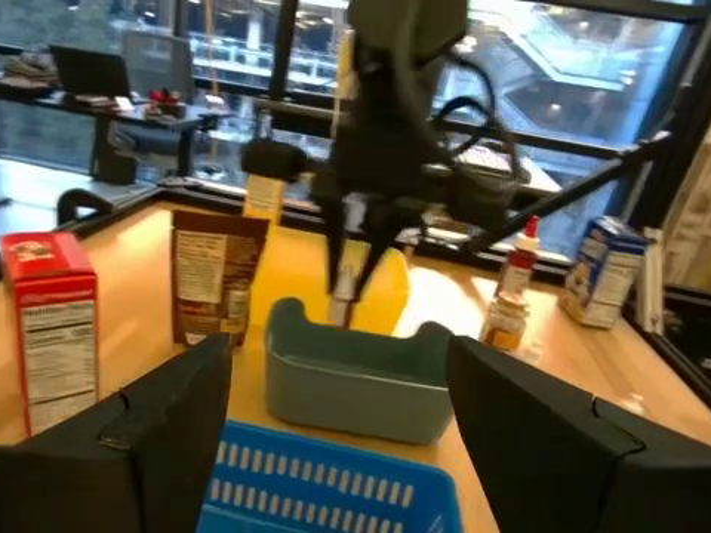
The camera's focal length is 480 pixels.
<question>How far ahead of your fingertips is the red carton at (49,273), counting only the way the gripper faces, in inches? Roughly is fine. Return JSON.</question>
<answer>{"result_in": 6}</answer>
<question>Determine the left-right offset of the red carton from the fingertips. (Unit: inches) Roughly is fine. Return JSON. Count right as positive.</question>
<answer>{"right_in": -6}</answer>
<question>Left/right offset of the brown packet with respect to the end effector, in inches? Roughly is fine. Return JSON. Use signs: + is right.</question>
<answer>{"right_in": -3}</answer>
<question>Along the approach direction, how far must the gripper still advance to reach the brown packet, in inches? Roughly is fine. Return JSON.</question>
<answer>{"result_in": 11}</answer>
